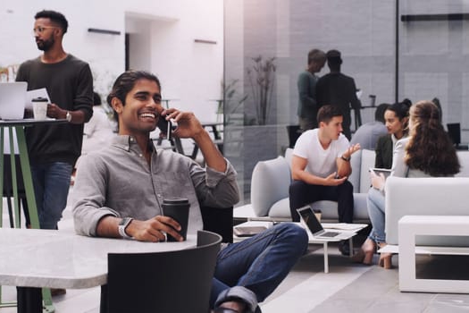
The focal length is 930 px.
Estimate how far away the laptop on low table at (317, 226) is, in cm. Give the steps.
Opposite edges: (299, 208), (334, 237)
Physical span: about 31.8 cm
Span in the image = sqrt((334 - 299)^2 + (237 - 208)^2) = 45 px
Depth = focal length * physical span / span in the image = 930 * 31.8 / 45 = 657.2 cm
